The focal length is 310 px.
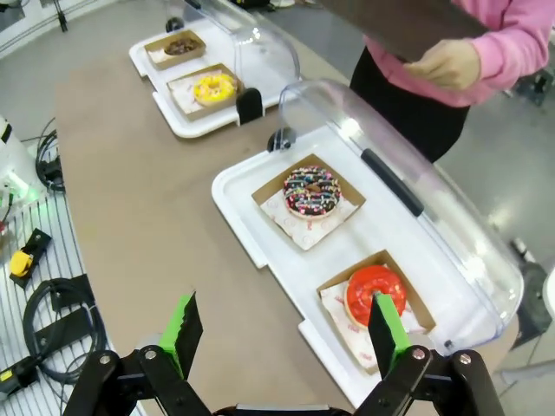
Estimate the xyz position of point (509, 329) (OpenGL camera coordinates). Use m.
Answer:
(0.415, -0.206, -0.426)

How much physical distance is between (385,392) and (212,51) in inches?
33.87

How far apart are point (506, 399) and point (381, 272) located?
1418mm

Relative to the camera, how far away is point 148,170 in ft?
1.827

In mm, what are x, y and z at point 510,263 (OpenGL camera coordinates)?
(273, -58, -295)

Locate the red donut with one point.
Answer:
(375, 294)

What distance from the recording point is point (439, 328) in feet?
1.359

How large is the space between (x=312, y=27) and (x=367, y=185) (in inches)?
98.58

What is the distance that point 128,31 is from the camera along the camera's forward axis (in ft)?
7.398

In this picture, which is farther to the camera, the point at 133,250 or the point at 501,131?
the point at 501,131

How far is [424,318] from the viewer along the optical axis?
1.373 ft

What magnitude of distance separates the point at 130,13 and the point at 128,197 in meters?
3.057

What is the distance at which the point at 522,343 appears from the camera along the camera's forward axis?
0.930 metres

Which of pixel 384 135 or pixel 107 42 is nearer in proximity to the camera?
pixel 384 135

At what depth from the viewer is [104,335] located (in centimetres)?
53.0

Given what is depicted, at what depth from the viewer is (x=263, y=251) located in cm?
47.9

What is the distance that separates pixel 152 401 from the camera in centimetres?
36.5

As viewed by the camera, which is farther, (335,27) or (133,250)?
(335,27)
